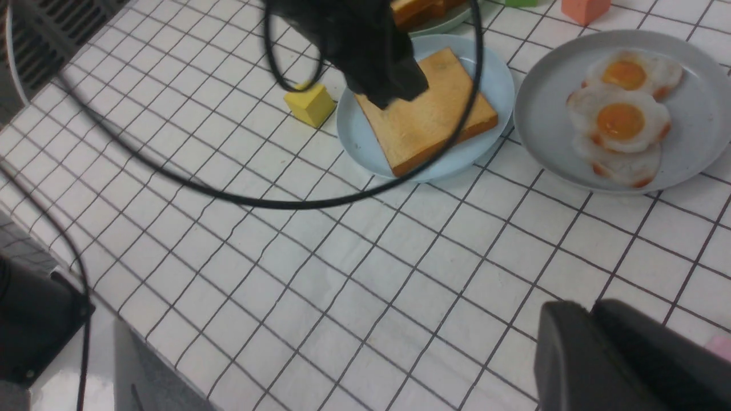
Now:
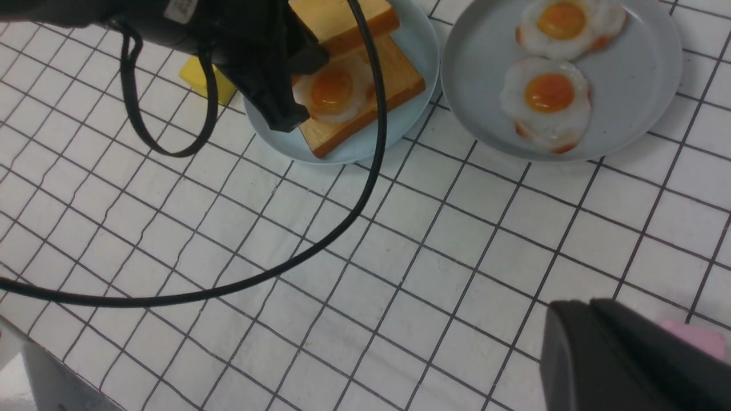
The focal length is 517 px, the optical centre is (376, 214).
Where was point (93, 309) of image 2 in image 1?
[179, 294]
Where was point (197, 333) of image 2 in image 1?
[271, 321]
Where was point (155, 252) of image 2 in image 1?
[242, 247]
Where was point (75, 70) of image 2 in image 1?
[191, 91]
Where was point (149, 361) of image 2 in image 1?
[224, 343]
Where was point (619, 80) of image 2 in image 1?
[678, 128]
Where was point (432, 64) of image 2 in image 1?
[504, 103]
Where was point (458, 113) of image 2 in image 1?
[527, 145]
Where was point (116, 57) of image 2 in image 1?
[225, 84]
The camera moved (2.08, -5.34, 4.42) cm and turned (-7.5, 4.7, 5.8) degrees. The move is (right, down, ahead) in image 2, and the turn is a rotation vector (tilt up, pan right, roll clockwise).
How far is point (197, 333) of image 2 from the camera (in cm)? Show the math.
In image 1: (271, 321)
Lens distortion: small
Corrected for the turn = (271, 321) rotated by (7.5, -4.7, -5.8) degrees = (237, 265)
Disparity in y = 265 - 333 = -68 px
Pixels from centre = 265 - 214 = 51 px
Depth = (focal length × move down - pixels from centre × move ahead) / disparity = (517 × (-5.34) - 51 × 4.42) / (-68) = (-2760.78 - 225.42) / (-68) = -2986.2 / (-68) = 43.9 cm
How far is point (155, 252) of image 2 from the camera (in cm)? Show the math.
In image 1: (242, 247)
Lens distortion: small
Corrected for the turn = (242, 247) rotated by (7.5, -4.7, -5.8) degrees = (197, 195)
Disparity in y = 195 - 252 = -57 px
Pixels from centre = 195 - 214 = -19 px
Depth = (focal length × move down - pixels from centre × move ahead) / disparity = (517 × (-5.34) - (-19) × 4.42) / (-57) = (-2760.78 - (-83.98)) / (-57) = -2676.8 / (-57) = 47.0 cm
